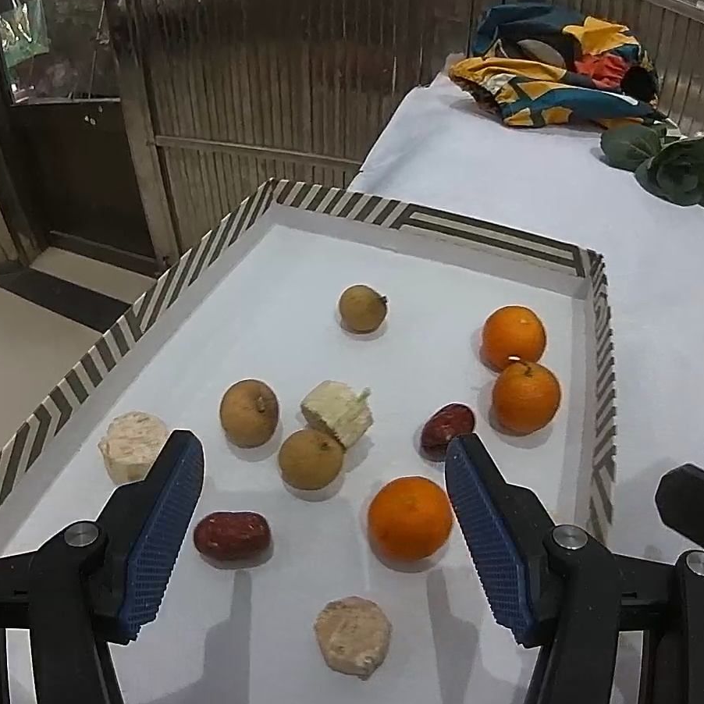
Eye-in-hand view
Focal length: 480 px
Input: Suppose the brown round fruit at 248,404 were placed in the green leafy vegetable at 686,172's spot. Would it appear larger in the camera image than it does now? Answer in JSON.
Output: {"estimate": "no"}
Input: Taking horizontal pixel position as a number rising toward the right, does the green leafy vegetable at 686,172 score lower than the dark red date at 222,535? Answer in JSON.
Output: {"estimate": "no"}
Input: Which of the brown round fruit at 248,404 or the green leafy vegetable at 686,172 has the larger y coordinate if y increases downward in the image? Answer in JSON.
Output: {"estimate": "the brown round fruit"}
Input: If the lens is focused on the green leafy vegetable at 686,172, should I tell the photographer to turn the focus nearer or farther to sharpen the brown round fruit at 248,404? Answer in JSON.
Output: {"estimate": "nearer"}
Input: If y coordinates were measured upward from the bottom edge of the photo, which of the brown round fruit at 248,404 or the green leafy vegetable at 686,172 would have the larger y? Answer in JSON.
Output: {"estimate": "the green leafy vegetable"}
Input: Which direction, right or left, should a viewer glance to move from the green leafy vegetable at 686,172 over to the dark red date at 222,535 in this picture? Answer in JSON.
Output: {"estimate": "left"}
